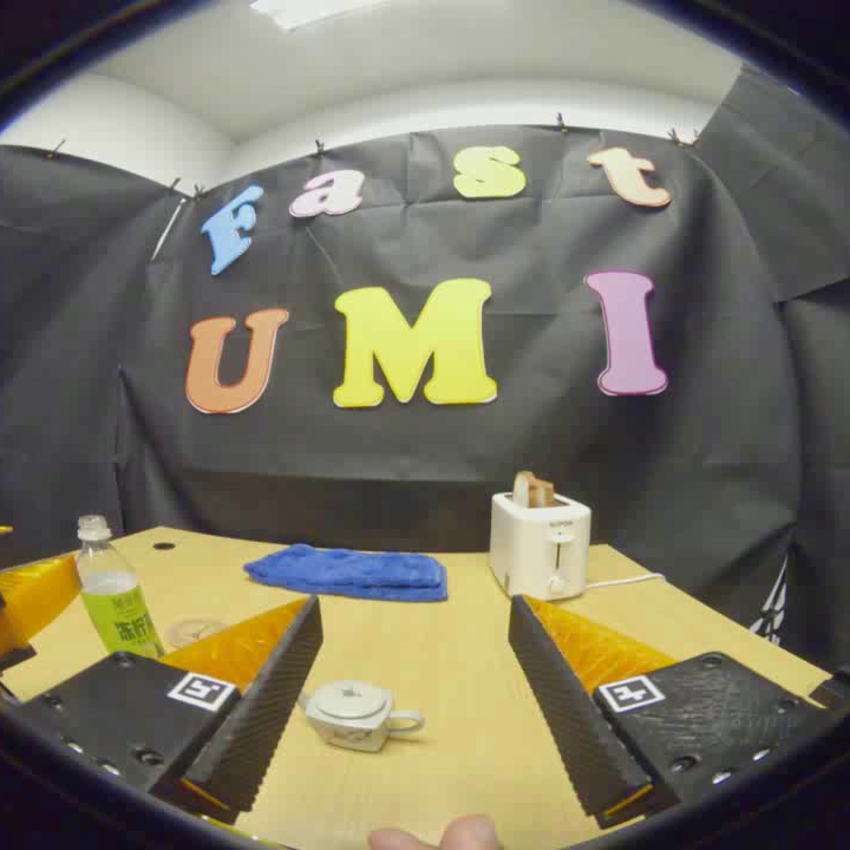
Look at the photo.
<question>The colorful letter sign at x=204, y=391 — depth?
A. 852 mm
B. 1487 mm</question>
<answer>A</answer>
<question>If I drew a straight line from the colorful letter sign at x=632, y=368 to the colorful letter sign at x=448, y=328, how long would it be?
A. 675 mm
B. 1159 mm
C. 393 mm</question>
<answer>C</answer>
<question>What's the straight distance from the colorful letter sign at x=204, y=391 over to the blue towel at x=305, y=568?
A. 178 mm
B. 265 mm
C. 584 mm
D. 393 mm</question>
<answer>C</answer>
